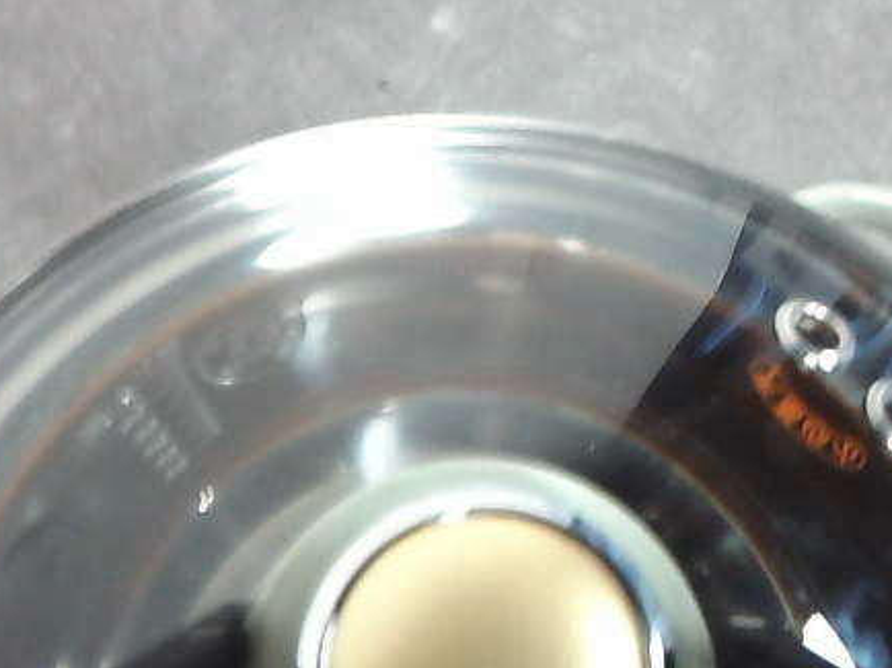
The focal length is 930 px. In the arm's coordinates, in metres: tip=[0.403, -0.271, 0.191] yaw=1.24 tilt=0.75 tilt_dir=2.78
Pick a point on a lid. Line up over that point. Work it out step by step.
Lid: pixel (179, 442)
Going straight down, the gripper lands at: (479, 629)
Offset right in the picture ≈ -0.060 m
Offset up in the picture ≈ 0.047 m
Picture right, in the arm's axes = (cos(yaw), sin(yaw)) = (cos(1.24), sin(1.24)) = (0.325, 0.946)
Picture up, in the arm's axes = (-sin(yaw), cos(yaw)) = (-0.946, 0.325)
Move = offset right × picture right + offset up × picture up = -0.060 × (0.325, 0.946) + 0.047 × (-0.946, 0.325) = (-0.064, -0.041) m
Goal = tip + move = (0.403, -0.271) + (-0.064, -0.041) = (0.339, -0.312) m
Length of the move = √((-0.064)² + (-0.041)²) = 0.076 m
Lined up to begin with (within 0.02 m)? 0.076 ≥ 0.02, so no
